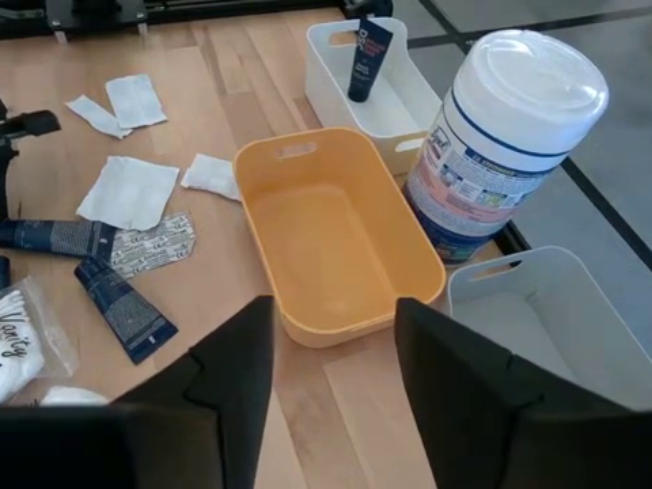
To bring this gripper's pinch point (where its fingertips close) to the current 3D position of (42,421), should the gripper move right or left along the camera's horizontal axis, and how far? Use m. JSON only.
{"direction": "left", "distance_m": 0.026}

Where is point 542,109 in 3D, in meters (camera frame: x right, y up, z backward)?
(0.147, 0.092, -0.308)

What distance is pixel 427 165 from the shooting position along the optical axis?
39.6cm

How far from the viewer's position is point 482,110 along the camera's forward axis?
0.324 metres

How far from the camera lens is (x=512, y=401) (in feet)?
0.205

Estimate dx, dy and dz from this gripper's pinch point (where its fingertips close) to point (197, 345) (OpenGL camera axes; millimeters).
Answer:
(-26, 0, 33)

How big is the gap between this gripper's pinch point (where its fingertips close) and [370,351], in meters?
0.322

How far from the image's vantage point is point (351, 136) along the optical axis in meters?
0.453

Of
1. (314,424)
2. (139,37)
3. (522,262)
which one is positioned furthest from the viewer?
(139,37)

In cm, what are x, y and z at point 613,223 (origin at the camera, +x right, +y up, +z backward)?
(109.6, 8.1, -175.3)

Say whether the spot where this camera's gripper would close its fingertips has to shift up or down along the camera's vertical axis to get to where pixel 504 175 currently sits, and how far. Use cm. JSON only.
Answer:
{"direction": "up", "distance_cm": 7.1}

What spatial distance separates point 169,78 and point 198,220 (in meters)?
0.230

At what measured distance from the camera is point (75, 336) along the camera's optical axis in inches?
14.74

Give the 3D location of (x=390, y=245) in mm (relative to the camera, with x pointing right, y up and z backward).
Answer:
(63, 0, -446)

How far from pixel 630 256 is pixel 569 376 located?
1.528 meters

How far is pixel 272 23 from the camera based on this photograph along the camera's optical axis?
65.6cm

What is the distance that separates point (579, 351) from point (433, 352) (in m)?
0.412

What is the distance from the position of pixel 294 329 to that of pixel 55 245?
24.3cm

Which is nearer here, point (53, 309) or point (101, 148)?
point (53, 309)

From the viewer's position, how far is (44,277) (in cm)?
39.6

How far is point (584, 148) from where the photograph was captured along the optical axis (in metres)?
1.960

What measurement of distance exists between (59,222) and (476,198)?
1.259 ft

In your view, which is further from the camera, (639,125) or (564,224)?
(639,125)

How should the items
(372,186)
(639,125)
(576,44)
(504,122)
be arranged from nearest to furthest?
(504,122) → (372,186) → (639,125) → (576,44)

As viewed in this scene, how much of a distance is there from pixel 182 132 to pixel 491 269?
376 millimetres

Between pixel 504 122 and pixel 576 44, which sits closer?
pixel 504 122

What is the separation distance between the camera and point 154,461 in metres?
0.038
